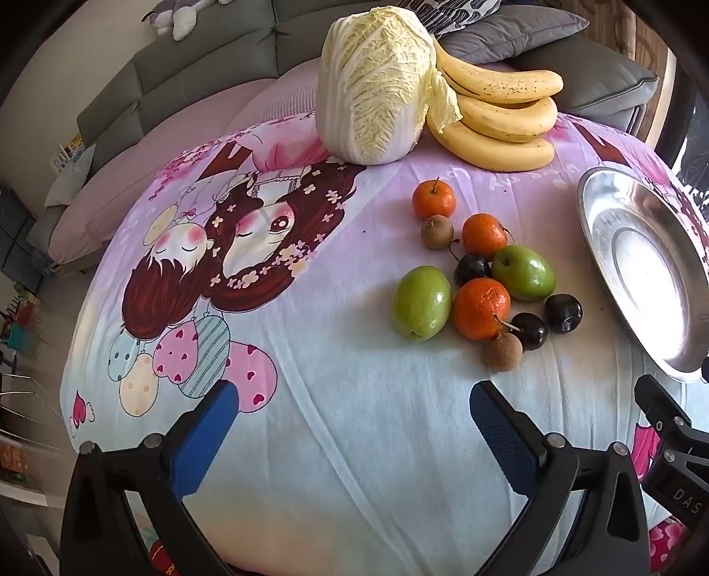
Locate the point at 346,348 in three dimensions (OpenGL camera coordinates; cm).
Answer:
(-0.4, -3.0, -18.4)

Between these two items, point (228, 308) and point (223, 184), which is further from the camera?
point (223, 184)

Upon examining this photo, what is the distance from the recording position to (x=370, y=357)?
0.177m

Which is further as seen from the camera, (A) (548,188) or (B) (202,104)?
(B) (202,104)

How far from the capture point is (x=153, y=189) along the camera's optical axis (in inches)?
14.32

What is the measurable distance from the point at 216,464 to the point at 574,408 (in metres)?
0.260

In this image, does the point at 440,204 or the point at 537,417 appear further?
the point at 440,204

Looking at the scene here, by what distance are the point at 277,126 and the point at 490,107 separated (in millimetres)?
328

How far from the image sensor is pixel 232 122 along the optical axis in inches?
19.11

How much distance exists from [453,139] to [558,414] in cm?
25.7

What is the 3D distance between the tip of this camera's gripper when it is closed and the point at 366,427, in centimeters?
5.1

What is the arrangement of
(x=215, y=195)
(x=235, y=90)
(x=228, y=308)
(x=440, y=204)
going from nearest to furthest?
(x=440, y=204)
(x=228, y=308)
(x=215, y=195)
(x=235, y=90)

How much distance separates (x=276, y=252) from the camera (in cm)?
23.8

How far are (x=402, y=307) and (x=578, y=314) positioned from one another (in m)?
0.129

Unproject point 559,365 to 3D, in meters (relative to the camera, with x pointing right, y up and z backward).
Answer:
(0.143, -0.042, -0.145)

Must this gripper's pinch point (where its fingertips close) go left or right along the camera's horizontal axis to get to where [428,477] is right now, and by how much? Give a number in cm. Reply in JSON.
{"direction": "right", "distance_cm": 4.5}

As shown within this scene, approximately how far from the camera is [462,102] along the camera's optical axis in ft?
0.648

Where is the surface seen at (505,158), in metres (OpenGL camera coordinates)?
(0.159, 0.152, -0.220)

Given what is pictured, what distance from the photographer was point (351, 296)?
0.201m

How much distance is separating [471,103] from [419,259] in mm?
177

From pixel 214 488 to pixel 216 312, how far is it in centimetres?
15.1

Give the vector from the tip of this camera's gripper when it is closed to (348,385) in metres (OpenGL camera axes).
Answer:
(-0.003, -0.018, -0.041)

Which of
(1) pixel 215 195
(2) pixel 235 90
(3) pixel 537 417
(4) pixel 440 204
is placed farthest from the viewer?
(2) pixel 235 90

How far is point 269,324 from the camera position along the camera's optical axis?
204mm

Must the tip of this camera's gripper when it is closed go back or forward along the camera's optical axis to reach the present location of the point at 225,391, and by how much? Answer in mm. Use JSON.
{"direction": "back", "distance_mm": 33}

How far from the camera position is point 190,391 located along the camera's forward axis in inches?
7.50

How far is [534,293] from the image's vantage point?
0.506 feet
